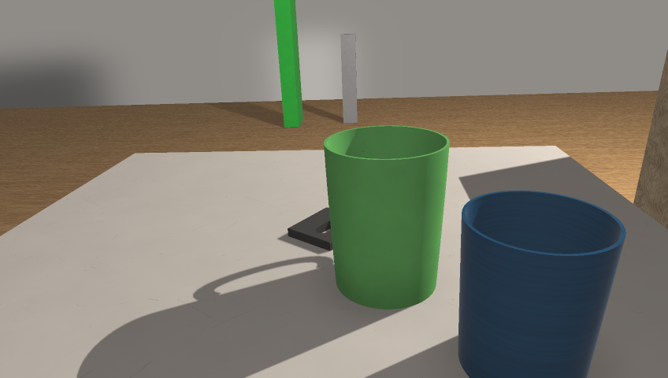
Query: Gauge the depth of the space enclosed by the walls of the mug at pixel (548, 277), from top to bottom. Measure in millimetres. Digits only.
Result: 102
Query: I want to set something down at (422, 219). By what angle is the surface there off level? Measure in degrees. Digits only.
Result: 88
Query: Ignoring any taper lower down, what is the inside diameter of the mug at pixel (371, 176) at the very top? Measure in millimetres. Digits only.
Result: 95
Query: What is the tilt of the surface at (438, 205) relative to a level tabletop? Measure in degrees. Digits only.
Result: 87
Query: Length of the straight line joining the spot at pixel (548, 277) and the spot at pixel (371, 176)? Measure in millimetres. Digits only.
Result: 134
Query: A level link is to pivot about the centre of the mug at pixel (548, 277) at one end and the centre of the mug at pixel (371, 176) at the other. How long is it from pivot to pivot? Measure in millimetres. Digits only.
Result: 133
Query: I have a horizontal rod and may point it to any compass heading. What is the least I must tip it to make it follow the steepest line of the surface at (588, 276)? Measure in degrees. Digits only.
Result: 88
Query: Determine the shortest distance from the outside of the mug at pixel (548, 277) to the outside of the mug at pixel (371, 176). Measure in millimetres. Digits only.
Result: 39
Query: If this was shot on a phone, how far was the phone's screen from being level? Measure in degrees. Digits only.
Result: 68
